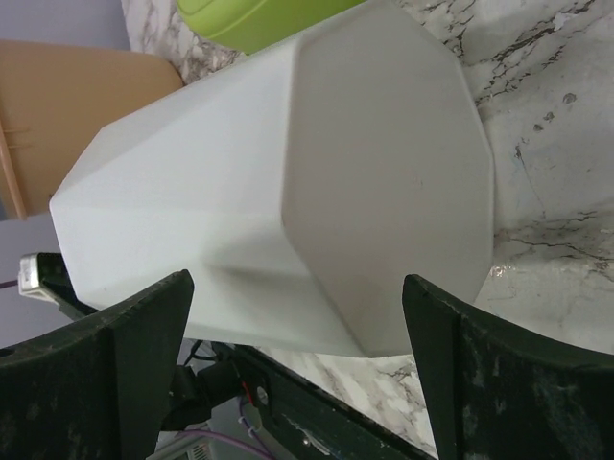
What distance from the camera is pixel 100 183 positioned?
9.29 inches

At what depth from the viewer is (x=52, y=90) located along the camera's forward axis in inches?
17.43

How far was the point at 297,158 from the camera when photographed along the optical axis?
13.3cm

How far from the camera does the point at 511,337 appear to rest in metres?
0.081

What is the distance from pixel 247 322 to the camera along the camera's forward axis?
0.175 meters

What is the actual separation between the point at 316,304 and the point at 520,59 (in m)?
0.173

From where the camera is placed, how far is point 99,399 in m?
0.085

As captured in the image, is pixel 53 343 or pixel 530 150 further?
pixel 530 150

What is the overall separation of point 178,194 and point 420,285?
11.2 centimetres

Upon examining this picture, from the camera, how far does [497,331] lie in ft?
0.280

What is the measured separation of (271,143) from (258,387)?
1.700 ft

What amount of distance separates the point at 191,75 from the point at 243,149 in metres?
0.453

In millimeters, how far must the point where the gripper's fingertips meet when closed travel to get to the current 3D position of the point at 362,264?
27

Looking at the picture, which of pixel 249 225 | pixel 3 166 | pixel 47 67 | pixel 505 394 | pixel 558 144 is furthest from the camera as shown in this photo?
pixel 47 67

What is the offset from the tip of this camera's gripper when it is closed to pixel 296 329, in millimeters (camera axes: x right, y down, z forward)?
(0, 21, 10)

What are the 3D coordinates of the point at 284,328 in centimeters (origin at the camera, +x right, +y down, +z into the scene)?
(-1.1, 4.1, 16.3)

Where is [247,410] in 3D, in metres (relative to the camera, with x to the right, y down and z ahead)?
(-0.107, 0.308, 0.647)

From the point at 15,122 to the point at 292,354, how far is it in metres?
0.417

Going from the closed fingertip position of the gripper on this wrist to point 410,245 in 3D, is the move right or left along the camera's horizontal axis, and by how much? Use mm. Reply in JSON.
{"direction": "right", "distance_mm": 51}

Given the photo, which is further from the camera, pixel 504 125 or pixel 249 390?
pixel 249 390

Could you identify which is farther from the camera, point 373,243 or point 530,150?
point 530,150

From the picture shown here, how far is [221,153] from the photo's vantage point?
155 mm

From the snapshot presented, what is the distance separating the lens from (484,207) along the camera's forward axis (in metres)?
0.214

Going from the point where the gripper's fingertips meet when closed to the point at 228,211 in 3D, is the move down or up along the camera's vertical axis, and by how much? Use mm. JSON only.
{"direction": "up", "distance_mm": 28}

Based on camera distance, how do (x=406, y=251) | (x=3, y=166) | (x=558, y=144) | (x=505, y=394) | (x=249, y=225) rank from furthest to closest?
(x=3, y=166) > (x=558, y=144) > (x=406, y=251) > (x=249, y=225) > (x=505, y=394)

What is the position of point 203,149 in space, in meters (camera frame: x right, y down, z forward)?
(-0.047, -0.037, 0.165)

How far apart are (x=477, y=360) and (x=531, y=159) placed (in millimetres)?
167
